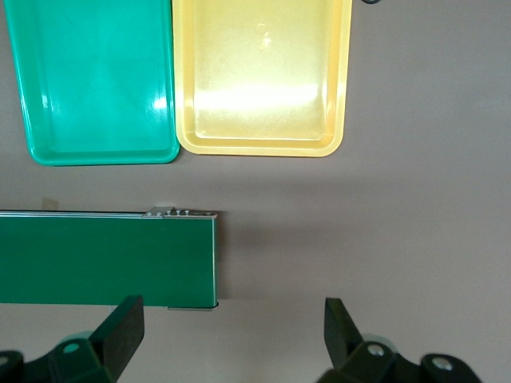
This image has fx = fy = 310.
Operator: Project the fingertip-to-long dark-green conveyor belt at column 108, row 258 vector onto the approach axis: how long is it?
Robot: Roughly 0.322 m ahead of the tips.
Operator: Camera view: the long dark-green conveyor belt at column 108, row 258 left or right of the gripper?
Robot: Left, judging by the image.
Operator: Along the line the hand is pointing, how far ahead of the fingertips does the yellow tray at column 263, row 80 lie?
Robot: 0.361 m in the pointing direction.
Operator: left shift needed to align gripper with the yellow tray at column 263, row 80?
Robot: nope
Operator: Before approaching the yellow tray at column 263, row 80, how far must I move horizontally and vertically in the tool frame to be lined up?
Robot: Move 0.023 m right and 0.202 m up.
